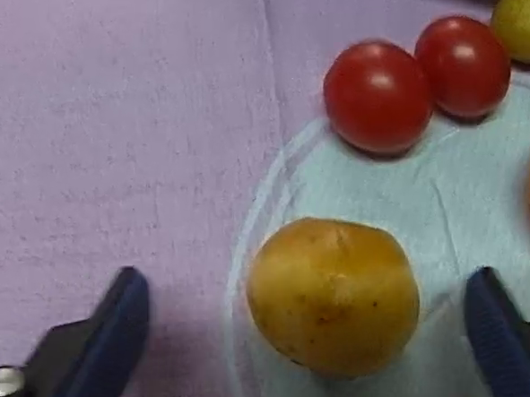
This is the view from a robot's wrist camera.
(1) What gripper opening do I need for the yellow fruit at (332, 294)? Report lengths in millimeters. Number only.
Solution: 36
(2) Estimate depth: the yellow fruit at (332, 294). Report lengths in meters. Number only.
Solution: 0.10
